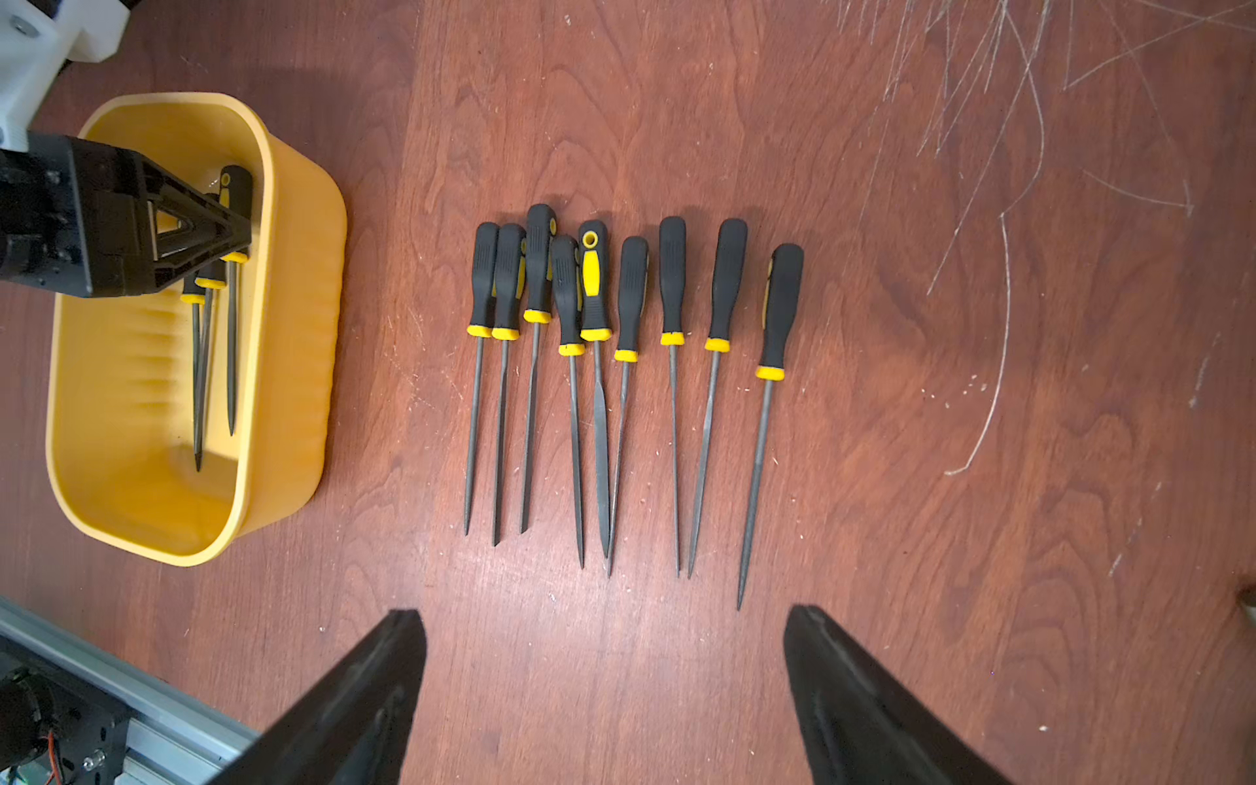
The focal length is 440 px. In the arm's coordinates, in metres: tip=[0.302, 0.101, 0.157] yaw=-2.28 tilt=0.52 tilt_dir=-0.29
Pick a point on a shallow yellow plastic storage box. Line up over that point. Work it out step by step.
Shallow yellow plastic storage box: at (133, 492)
Where the gripper would land: (673, 489)
Gap right in the image: about -0.361 m
Gap up in the image: about -0.016 m
Image right, in the arm's axes = (cos(yaw), sin(yaw)) = (cos(-2.28), sin(-2.28)) = (-0.651, -0.759)
Image up, in the arm's axes = (-sin(yaw), cos(yaw)) = (0.759, -0.651)
Move = gap right * image right + gap up * image up = -0.361 * (-0.651, -0.759) + (-0.016) * (0.759, -0.651) = (0.223, 0.284) m
Goal = tip + move = (0.302, 0.101) + (0.223, 0.284) = (0.525, 0.385) m
Distance to move = sqrt(0.223^2 + 0.284^2) = 0.361 m
Already lined up (within 0.02 m)? 0.361 >= 0.02, so no
